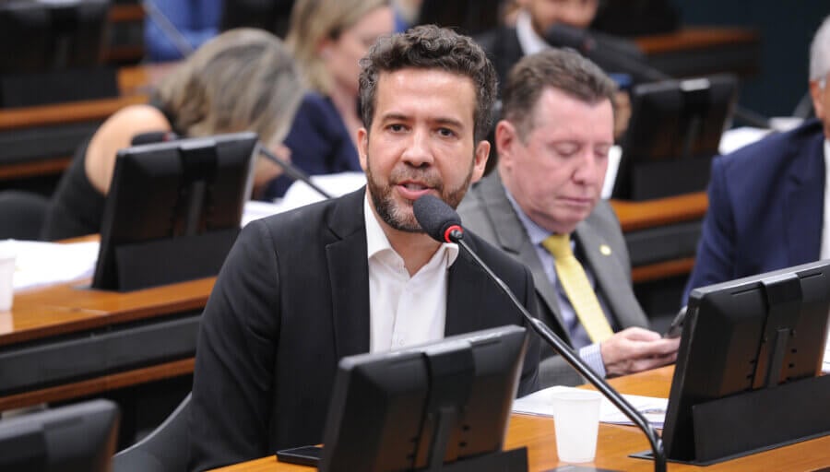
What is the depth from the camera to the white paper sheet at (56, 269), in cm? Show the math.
Edge pixels: (2, 253), (98, 253)
Physical size across the line of sight ≈ 20.5 cm
Apparent size = 98 - 2 = 96 px
Focal length ≈ 2800 px
Distance = focal length · physical size / apparent size = 2800 · 20.5 / 96 = 597.9 cm
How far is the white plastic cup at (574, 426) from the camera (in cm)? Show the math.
Edge pixels: (579, 389), (570, 464)
Physical size across the line of sight ≈ 9.9 cm
Apparent size = √((579 - 570)² + (464 - 389)²) = 76 px
Distance = focal length · physical size / apparent size = 2800 · 9.9 / 76 = 364.7 cm
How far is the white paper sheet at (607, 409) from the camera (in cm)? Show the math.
Edge pixels: (517, 399), (665, 415)
Physical size across the line of sight ≈ 22.2 cm
Apparent size = √((665 - 517)² + (415 - 399)²) = 149 px
Distance = focal length · physical size / apparent size = 2800 · 22.2 / 149 = 417.2 cm
